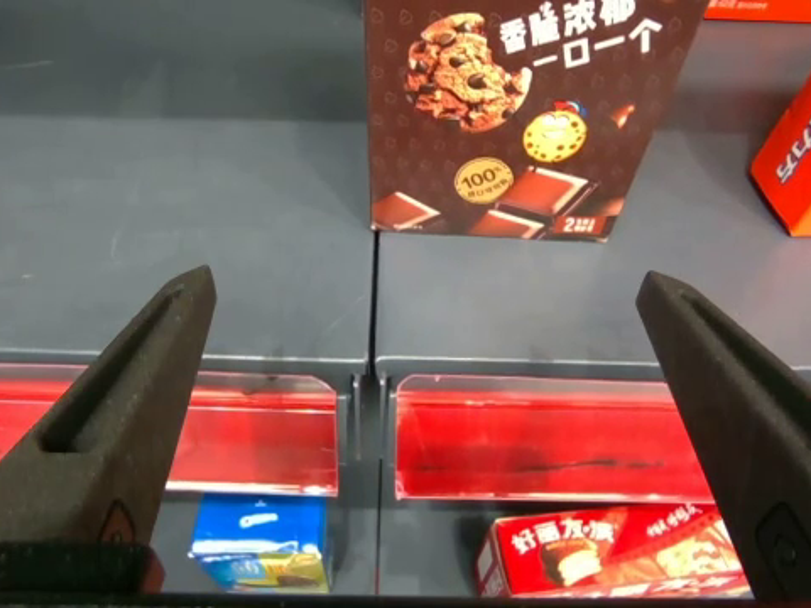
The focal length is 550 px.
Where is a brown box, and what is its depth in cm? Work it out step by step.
Location: (519, 86)
Edge pixels: (369, 120), (658, 120)
Span in pixels = 658 - 369 = 289 px
Real span: about 9.3 cm
Distance = focal length * real span / span in pixels = 550 * 9.3 / 289 = 17.7 cm
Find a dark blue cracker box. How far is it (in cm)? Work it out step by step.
Location: (261, 532)
Edge pixels: (193, 542), (325, 546)
Span in pixels = sqrt((325 - 193)^2 + (546 - 542)^2) = 132 px
Real span: about 10.1 cm
Distance = focal length * real span / span in pixels = 550 * 10.1 / 132 = 42.1 cm
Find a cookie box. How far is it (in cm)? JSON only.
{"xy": [624, 551], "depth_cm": 44.4}
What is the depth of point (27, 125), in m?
0.259
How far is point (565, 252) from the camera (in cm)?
21.5
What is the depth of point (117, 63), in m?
0.293
